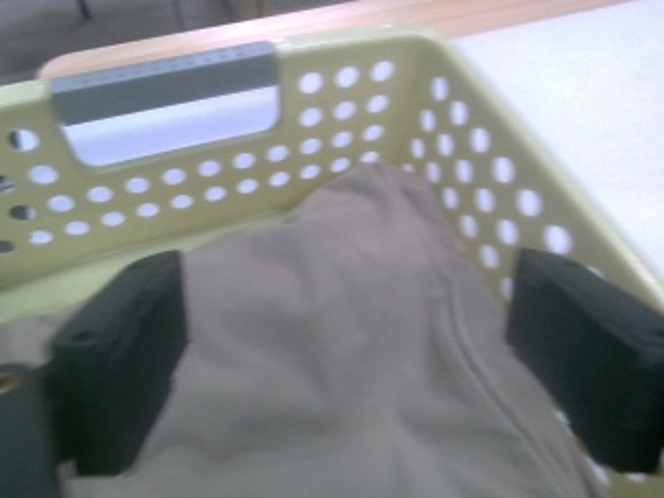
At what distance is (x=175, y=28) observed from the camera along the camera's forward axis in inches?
53.67

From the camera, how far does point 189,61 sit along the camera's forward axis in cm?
15.2

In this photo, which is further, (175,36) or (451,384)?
(175,36)

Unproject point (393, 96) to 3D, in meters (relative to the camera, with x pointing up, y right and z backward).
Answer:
(0.064, 0.025, -0.191)

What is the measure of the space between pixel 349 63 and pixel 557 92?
181mm

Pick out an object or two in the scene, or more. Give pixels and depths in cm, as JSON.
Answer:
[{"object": "cloth", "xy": [351, 364], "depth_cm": 15.7}]

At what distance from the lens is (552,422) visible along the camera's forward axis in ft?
0.491

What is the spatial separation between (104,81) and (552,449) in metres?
0.187

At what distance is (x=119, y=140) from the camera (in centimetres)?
16.5

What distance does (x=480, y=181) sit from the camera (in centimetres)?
16.7

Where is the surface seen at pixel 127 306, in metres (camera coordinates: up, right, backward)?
(-0.009, -0.034, -0.073)

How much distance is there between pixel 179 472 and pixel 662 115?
0.328 meters

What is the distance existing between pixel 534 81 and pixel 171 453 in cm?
29.3

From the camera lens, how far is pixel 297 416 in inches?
5.87

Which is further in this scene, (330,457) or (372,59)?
(372,59)

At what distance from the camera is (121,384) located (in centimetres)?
6.6

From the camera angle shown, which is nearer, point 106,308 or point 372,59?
point 106,308

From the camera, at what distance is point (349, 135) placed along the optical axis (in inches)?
7.90
